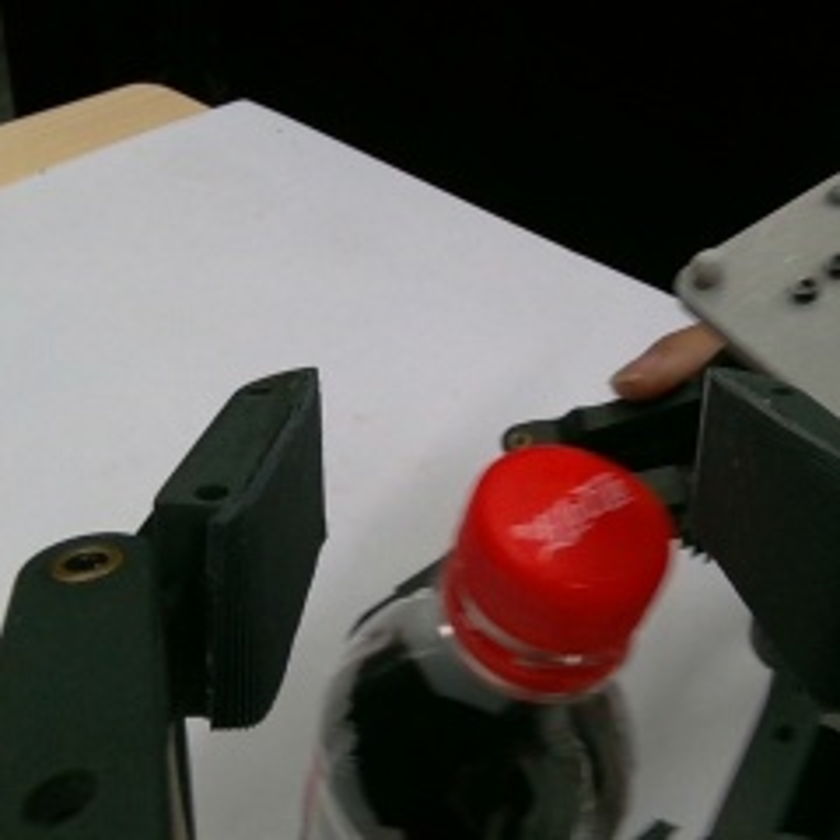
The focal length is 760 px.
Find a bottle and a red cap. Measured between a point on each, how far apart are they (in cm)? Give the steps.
Bottle: pixel (474, 747), depth: about 12.2 cm
Red cap: pixel (558, 568), depth: about 10.5 cm
Offset in the image plane: about 3.4 cm
Depth offset = 12.2 - 10.5 = 1.7 cm
Distance = sqrt(offset in the image plane^2 + depth offset^2) = sqrt(3.4^2 + 1.7^2) = 3.8 cm
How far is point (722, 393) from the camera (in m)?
0.10
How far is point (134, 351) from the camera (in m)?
0.38
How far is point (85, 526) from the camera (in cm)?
30.9
